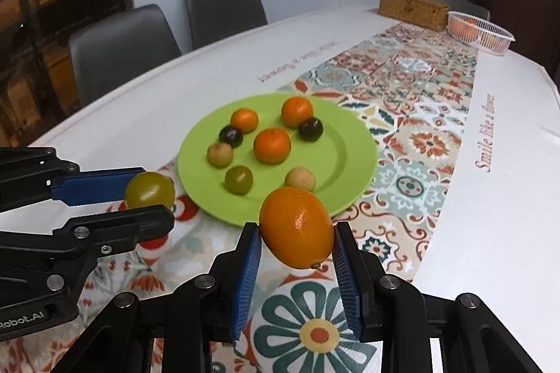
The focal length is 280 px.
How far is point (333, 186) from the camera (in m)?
0.263
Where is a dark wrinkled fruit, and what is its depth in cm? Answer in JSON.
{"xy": [231, 135], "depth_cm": 30.5}
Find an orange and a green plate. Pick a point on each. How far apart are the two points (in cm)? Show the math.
Orange: pixel (296, 223), depth ~ 10.8 cm
Green plate: pixel (343, 159), depth ~ 29.7 cm
Offset across the image ~ 5.5 cm
Depth offset = 29.7 - 10.8 = 18.9 cm
Distance = sqrt(offset across the image**2 + depth offset**2) = sqrt(5.5**2 + 18.9**2) = 19.7 cm
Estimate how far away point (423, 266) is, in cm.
20.9
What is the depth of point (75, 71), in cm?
63.6
